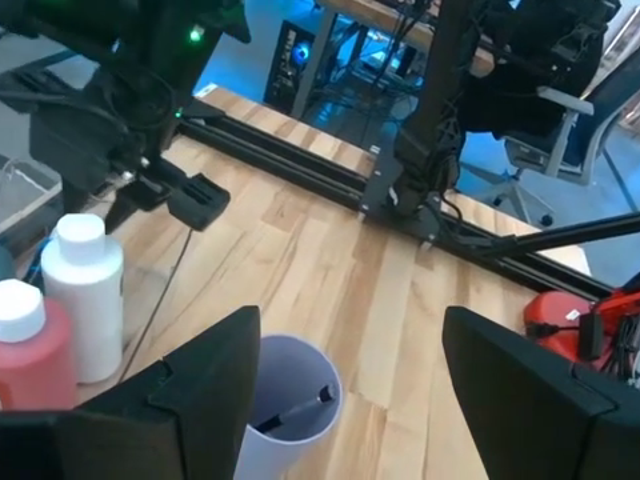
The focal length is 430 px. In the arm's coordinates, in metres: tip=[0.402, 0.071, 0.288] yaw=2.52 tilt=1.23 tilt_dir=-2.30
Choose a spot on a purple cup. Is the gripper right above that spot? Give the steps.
Purple cup: at (292, 394)
Spot straight below the gripper: below the picture
Gap right in the picture ≈ 0.028 m
Gap up in the picture ≈ 0.102 m
Picture right, in the arm's axes = (cos(yaw), sin(yaw)) = (cos(2.52), sin(2.52)) = (-0.813, 0.582)
Picture up, in the arm's axes = (-sin(yaw), cos(yaw)) = (-0.582, -0.813)
Move = gap right · picture right + gap up · picture up = 0.028 · (-0.813, 0.582) + 0.102 · (-0.582, -0.813) = (-0.082, -0.067) m
Goal = tip + move = (0.402, 0.071) + (-0.082, -0.067) = (0.320, 0.004) m
Distance to move = √((-0.082)² + (-0.067)²) = 0.106 m
Lined up (within 0.02 m)? 0.106 ≥ 0.02, so no
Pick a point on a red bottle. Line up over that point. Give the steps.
Red bottle: at (19, 354)
Spot straight below the gripper: below the picture
Gap right in the picture ≈ -0.134 m
Gap up in the picture ≈ 0.063 m
Picture right, in the arm's axes = (cos(yaw), sin(yaw)) = (cos(2.52), sin(2.52)) = (-0.813, 0.582)
Picture up, in the arm's axes = (-sin(yaw), cos(yaw)) = (-0.582, -0.813)
Move = gap right · picture right + gap up · picture up = -0.134 · (-0.813, 0.582) + 0.063 · (-0.582, -0.813) = (0.072, -0.129) m
Goal = tip + move = (0.402, 0.071) + (0.072, -0.129) = (0.474, -0.058) m
Distance to move = √(0.072² + (-0.129)²) = 0.148 m
Lined up to begin with (within 0.02 m)? 0.148 ≥ 0.02, so no
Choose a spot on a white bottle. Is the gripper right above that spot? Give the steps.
White bottle: at (86, 294)
Spot straight below the gripper: below the picture
Gap right in the picture ≈ -0.121 m
Gap up in the picture ≈ 0.116 m
Picture right, in the arm's axes = (cos(yaw), sin(yaw)) = (cos(2.52), sin(2.52)) = (-0.813, 0.582)
Picture up, in the arm's axes = (-sin(yaw), cos(yaw)) = (-0.582, -0.813)
Move = gap right · picture right + gap up · picture up = -0.121 · (-0.813, 0.582) + 0.116 · (-0.582, -0.813) = (0.031, -0.165) m
Goal = tip + move = (0.402, 0.071) + (0.031, -0.165) = (0.433, -0.094) m
Distance to move = √(0.031² + (-0.165)²) = 0.168 m
Lined up (within 0.02 m)? 0.168 ≥ 0.02, so no
